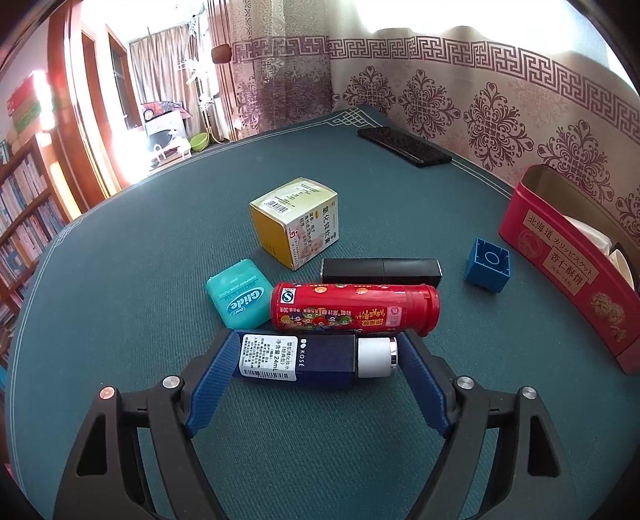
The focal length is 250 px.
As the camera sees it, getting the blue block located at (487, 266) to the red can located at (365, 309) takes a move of 101 mm to the left, 22 mm down and 27 mm back.
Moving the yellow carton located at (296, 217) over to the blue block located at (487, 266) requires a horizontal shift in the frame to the right.
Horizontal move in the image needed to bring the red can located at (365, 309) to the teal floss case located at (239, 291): left.
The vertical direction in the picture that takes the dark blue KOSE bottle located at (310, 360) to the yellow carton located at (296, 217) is up.
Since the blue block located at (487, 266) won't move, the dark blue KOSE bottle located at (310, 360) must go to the right in the image to meet it.
